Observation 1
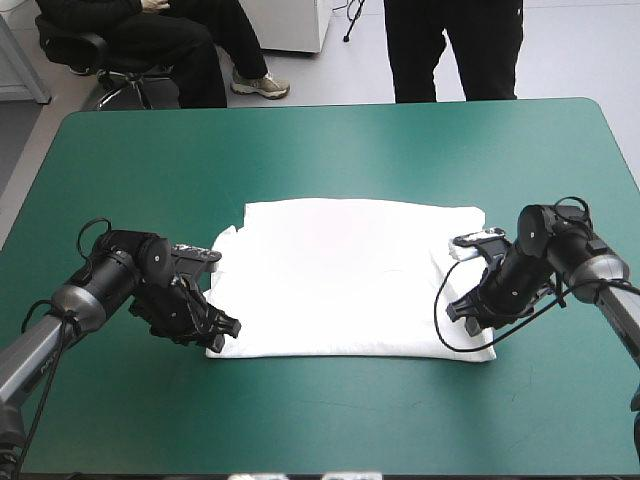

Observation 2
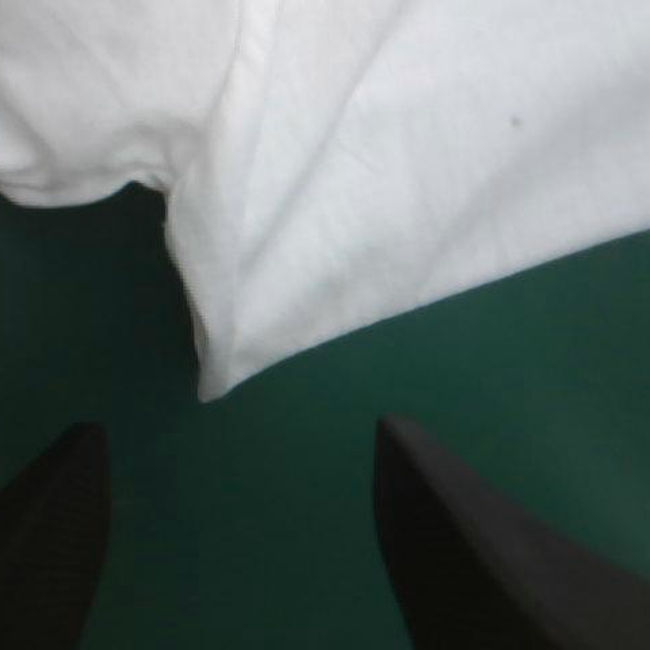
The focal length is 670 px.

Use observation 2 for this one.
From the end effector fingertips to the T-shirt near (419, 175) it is 8.0 cm.
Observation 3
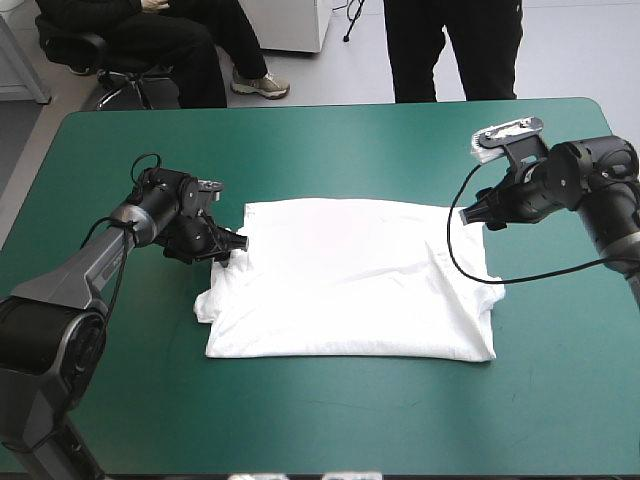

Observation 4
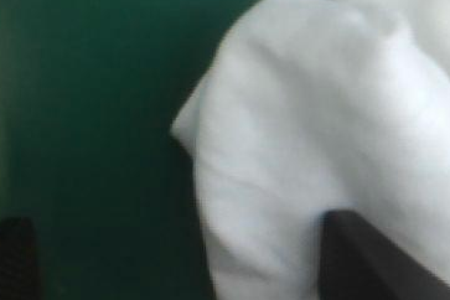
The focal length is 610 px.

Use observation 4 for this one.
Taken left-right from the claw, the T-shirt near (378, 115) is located 3.4 cm right.
